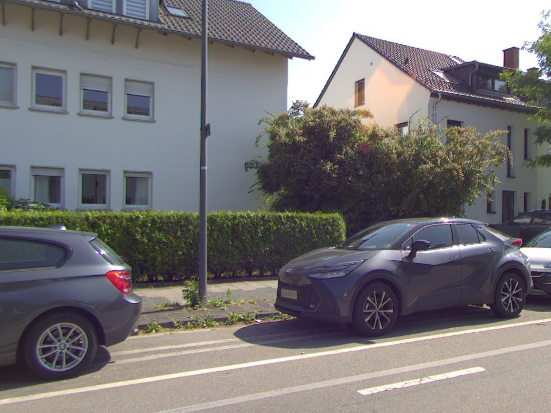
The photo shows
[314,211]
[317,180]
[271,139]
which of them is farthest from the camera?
[271,139]

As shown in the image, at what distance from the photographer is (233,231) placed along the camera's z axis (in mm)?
11026

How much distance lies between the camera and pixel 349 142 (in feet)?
46.9

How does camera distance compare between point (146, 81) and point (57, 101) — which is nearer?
point (57, 101)

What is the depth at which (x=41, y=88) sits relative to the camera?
14900mm

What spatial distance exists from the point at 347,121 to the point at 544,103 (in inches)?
512

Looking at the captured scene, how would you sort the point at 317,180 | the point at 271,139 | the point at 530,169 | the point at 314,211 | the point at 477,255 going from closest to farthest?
the point at 477,255 → the point at 314,211 → the point at 317,180 → the point at 271,139 → the point at 530,169

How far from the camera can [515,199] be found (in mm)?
23014

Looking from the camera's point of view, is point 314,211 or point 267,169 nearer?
point 314,211

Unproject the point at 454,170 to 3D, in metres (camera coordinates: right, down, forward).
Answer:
(4.87, -0.93, 13.05)

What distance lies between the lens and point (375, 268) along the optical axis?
21.2ft

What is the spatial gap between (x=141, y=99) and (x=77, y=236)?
14190 mm

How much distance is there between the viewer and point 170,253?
10.5 m

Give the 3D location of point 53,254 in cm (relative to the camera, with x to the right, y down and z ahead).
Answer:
(-213, 45, 495)

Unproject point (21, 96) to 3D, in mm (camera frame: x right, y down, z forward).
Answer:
(-7071, -2961, 14462)

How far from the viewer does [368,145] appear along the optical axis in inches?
593

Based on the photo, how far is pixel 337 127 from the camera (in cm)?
1439

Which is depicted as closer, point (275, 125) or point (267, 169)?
point (275, 125)

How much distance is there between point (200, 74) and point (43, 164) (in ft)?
29.3

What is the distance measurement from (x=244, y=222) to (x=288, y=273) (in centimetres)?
464

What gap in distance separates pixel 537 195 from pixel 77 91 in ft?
69.7

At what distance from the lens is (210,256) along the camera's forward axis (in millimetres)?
10910

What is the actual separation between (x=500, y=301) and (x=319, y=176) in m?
7.15
